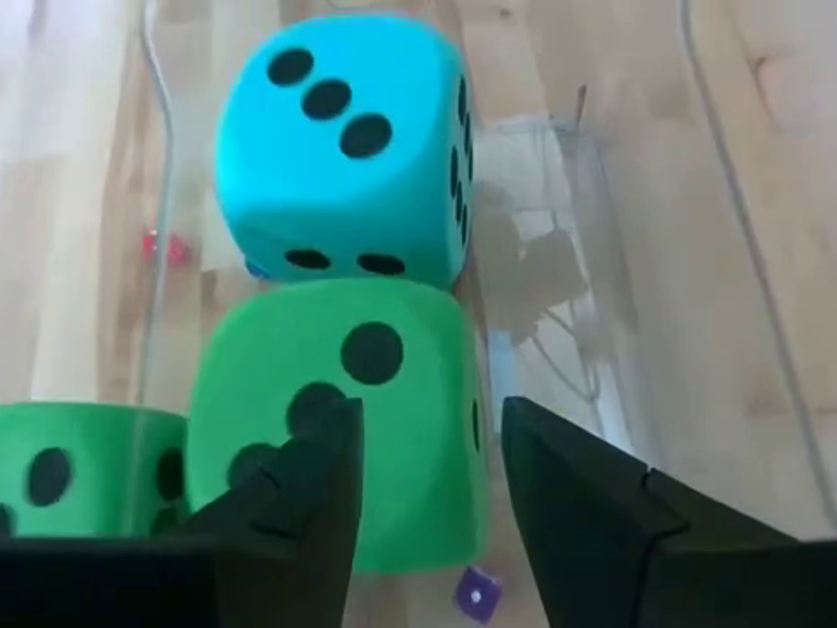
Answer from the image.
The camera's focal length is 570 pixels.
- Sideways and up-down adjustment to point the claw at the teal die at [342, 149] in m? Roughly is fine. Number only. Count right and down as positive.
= -0.02, -0.05
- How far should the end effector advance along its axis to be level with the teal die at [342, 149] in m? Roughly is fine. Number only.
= 0.09
